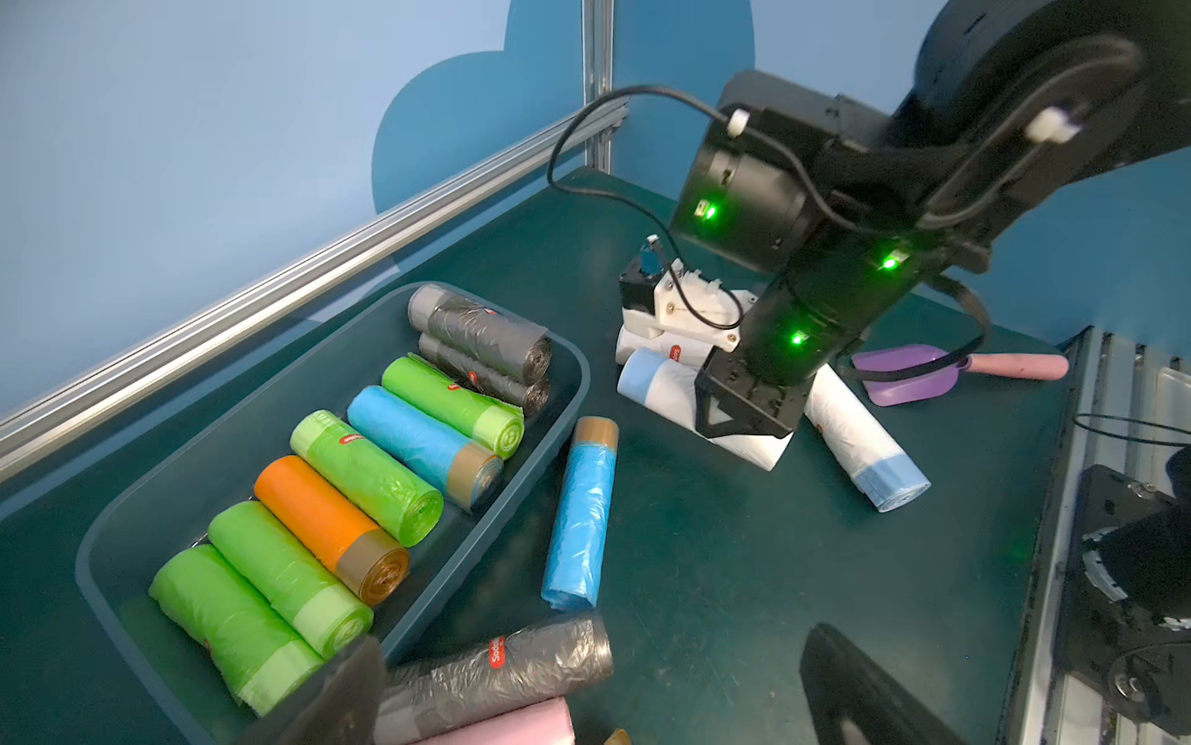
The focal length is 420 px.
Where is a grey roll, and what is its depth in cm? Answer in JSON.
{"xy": [502, 339], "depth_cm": 36.7}
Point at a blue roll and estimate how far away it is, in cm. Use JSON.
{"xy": [580, 523], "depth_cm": 31.9}
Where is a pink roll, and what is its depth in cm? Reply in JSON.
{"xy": [548, 717], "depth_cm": 25.5}
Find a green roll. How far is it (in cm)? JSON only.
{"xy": [262, 658], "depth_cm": 26.8}
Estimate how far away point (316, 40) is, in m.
0.40
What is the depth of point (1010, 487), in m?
0.38
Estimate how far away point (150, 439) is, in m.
0.42
